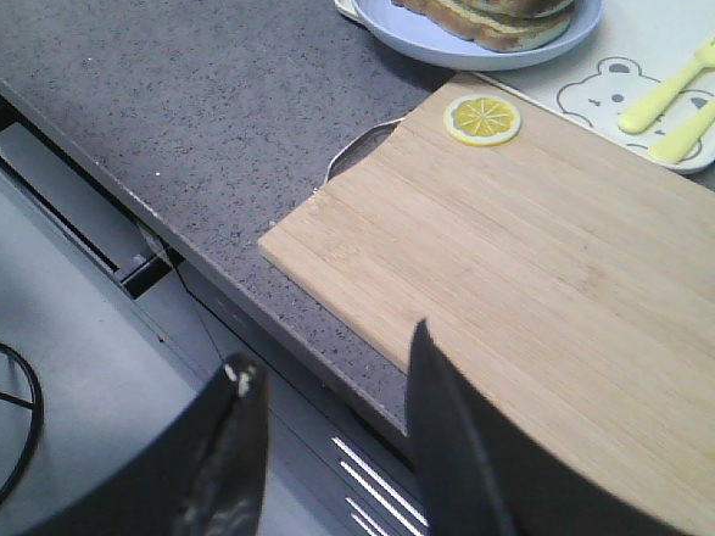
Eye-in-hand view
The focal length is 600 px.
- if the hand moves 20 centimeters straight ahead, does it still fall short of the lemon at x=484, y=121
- yes
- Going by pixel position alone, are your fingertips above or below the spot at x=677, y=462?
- above
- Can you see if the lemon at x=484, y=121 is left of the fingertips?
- no
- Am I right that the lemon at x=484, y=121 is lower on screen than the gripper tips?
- no
